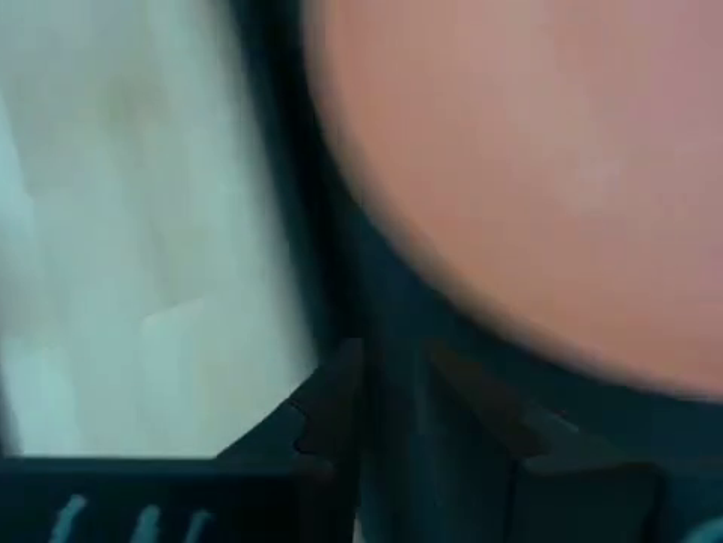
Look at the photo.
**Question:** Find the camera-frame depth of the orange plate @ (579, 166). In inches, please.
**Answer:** 6.6 in

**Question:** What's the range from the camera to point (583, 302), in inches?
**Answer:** 5.9 in

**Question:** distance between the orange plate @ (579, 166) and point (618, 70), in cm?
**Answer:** 3.5 cm

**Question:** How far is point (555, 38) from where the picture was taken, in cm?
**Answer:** 17.0 cm

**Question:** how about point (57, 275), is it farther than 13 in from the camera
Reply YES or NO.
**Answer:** NO

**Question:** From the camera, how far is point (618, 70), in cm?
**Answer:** 16.6 cm

